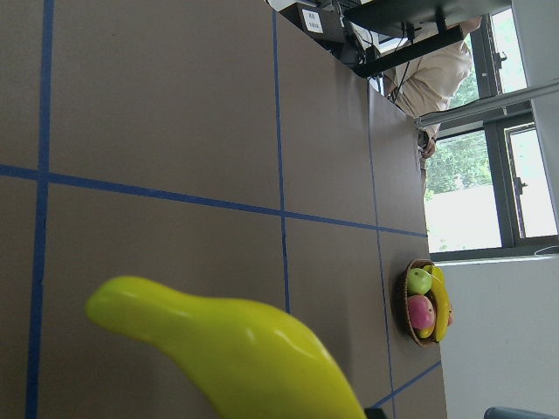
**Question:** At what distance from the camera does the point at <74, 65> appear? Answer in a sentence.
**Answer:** The distance between the lens and the point at <74, 65> is 0.436 m.

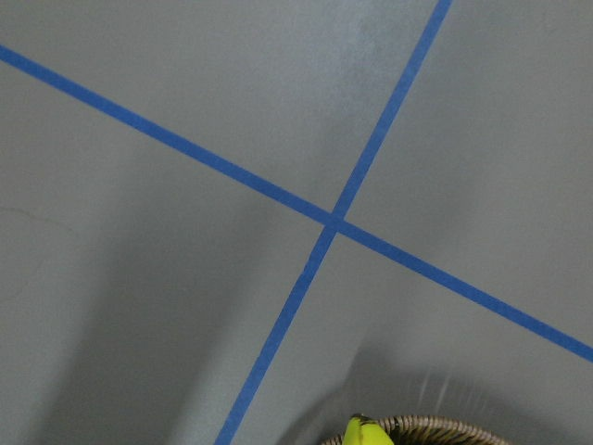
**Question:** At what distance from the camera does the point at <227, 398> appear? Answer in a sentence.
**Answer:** The distance between the lens and the point at <227, 398> is 0.299 m.

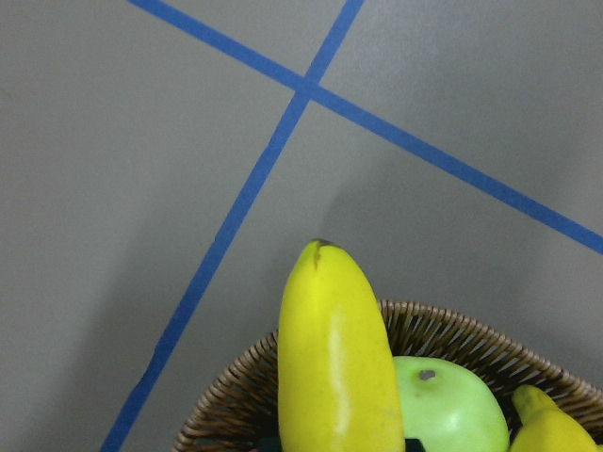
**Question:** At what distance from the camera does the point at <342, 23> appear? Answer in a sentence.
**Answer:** The distance between the lens and the point at <342, 23> is 0.273 m.

